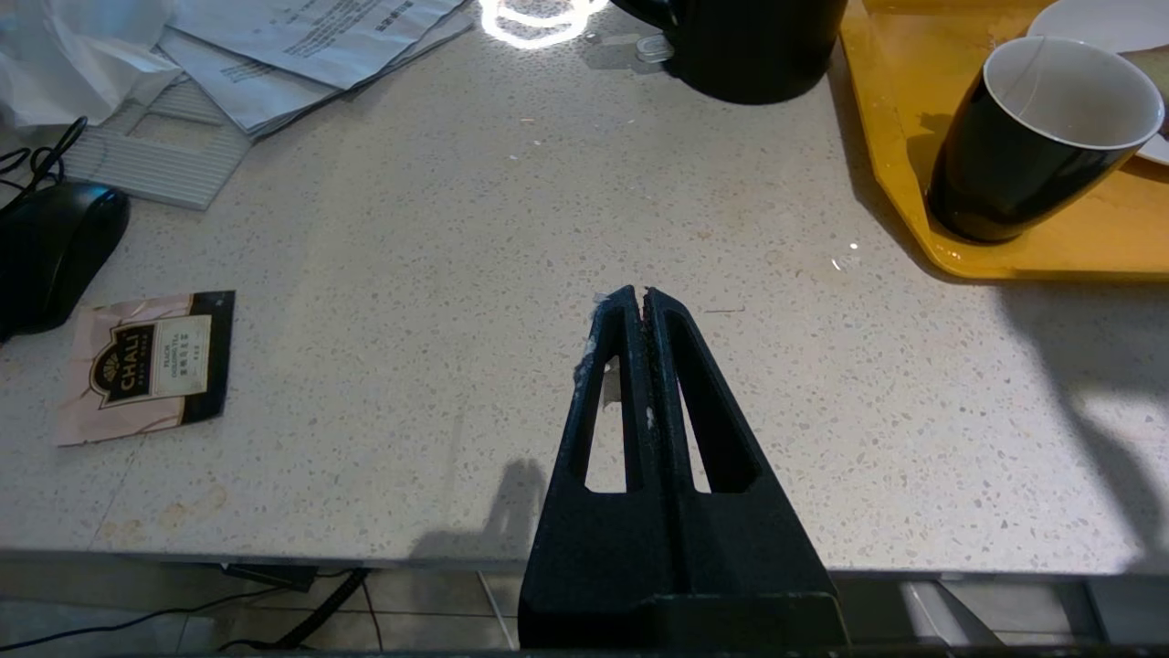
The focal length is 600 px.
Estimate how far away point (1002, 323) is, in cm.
36.4
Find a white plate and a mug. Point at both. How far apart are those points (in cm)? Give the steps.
White plate: at (1101, 30), depth: about 47.7 cm
Mug: at (1061, 111), depth: about 36.2 cm
Difference in the image plane: about 16.2 cm
Depth difference = 47.7 - 36.2 = 11.5 cm
Total distance = sqrt(difference in the image plane^2 + depth difference^2) = sqrt(16.2^2 + 11.5^2) = 19.9 cm
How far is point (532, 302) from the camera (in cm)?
37.1
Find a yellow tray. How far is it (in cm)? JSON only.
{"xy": [919, 42], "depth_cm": 48.8}
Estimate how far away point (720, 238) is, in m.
0.396
